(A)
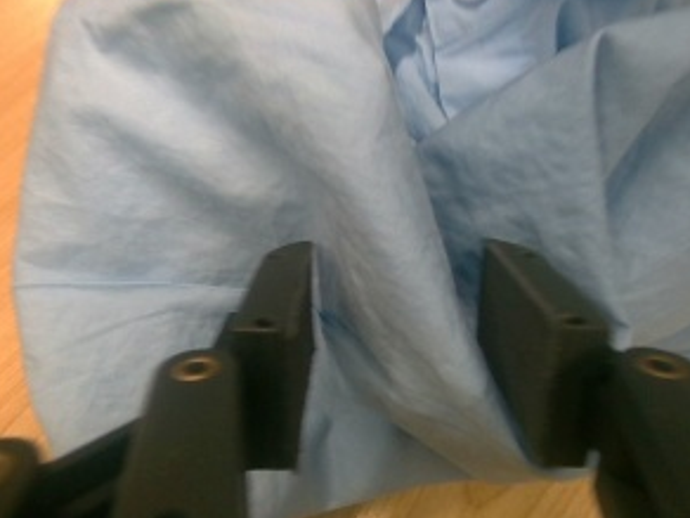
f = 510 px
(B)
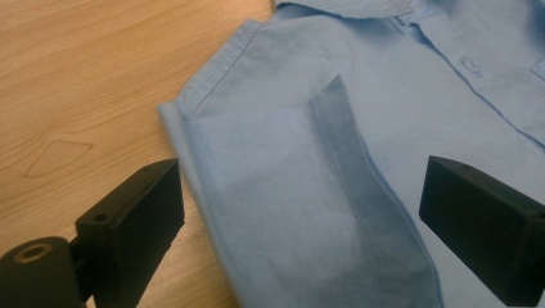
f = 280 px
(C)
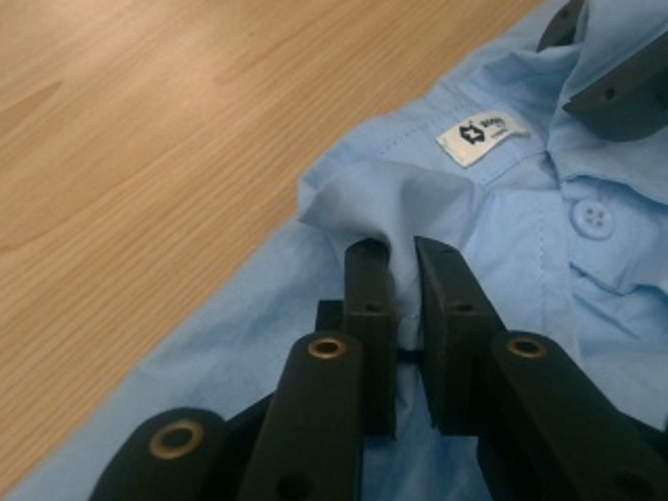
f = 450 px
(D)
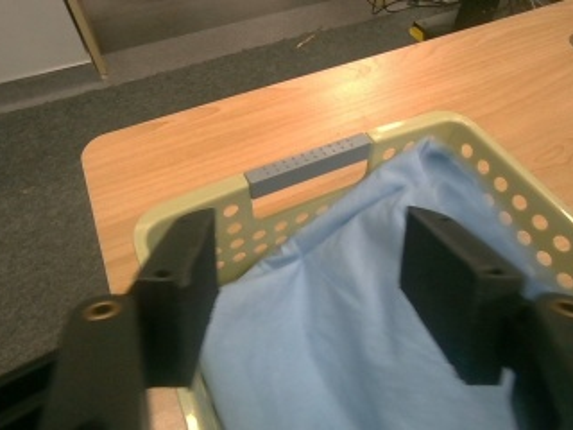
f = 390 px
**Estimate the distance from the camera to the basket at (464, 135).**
It's about 24.4 centimeters away.

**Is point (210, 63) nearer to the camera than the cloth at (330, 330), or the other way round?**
Closer: the cloth at (330, 330)

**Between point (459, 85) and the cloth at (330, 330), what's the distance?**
It's about 30.1 centimeters.

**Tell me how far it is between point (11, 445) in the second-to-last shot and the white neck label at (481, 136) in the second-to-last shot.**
I'd say 14.1 centimeters.

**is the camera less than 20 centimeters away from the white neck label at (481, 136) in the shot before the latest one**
Yes

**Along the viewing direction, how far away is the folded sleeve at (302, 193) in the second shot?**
Depth: 14.0 centimeters.

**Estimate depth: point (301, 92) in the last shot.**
Somewhere near 38.4 centimeters.

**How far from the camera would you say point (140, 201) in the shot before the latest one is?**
14.6 centimeters from the camera.

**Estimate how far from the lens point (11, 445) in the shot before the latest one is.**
11.3 centimeters, roughly.

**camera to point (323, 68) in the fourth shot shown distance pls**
137.8 centimeters or so.

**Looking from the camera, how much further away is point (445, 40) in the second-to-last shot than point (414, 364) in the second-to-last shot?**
Close to 8.1 centimeters.

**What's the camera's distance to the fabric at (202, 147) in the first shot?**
About 11.6 centimeters.

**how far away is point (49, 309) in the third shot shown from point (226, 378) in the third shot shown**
About 7.0 centimeters.

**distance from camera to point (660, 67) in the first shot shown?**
Depth: 9.6 centimeters.

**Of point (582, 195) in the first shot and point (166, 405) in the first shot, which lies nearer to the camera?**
Should be point (166, 405) in the first shot.

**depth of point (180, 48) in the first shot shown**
It's 11.2 centimeters away.

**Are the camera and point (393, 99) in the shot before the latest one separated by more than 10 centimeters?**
Yes

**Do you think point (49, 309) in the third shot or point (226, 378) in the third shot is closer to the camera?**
It's point (226, 378) in the third shot.

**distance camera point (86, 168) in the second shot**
About 13.4 centimeters from the camera.

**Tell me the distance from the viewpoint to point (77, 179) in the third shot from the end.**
13.2 centimeters, roughly.

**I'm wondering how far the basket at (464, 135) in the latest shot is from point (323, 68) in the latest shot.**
Best guess: 122.7 centimeters.

